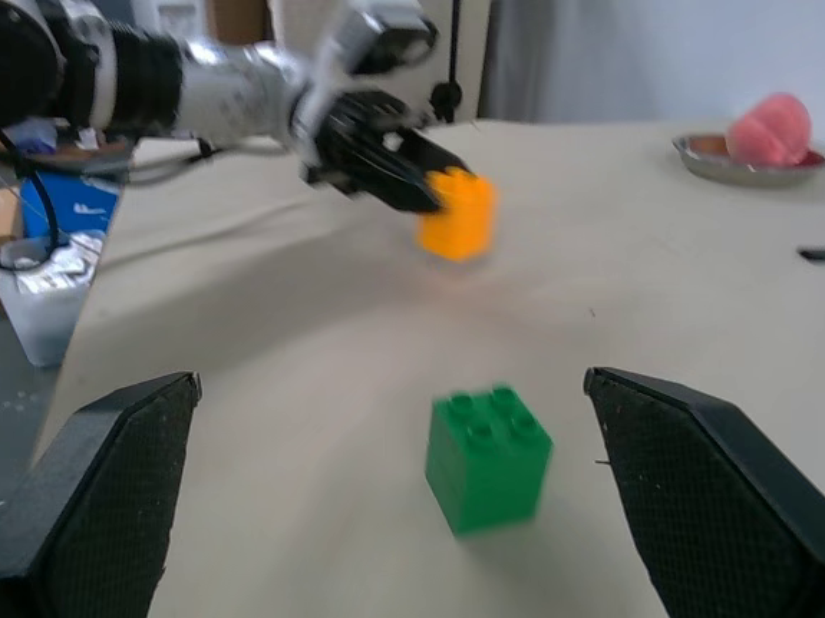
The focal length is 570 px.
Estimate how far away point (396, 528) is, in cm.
20.4
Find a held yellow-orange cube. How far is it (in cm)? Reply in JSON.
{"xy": [458, 214], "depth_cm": 33.1}
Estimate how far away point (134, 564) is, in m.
0.07
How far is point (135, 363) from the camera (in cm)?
29.0
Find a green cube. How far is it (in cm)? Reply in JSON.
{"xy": [488, 458], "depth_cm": 18.3}
